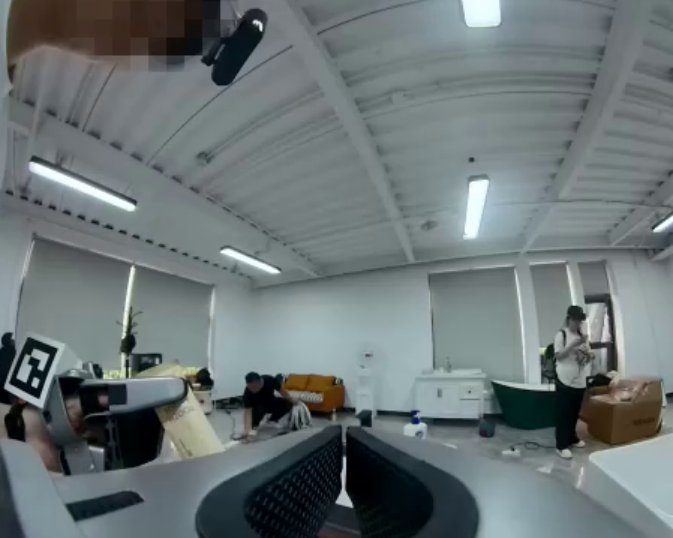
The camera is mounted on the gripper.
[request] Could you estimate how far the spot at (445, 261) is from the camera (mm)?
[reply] 4052 mm
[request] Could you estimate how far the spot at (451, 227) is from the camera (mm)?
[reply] 3247 mm
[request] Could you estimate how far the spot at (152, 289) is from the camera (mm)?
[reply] 3576 mm
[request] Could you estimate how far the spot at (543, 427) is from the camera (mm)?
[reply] 1887 mm
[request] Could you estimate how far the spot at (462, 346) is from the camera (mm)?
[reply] 3429 mm
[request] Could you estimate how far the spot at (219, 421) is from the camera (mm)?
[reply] 2959 mm
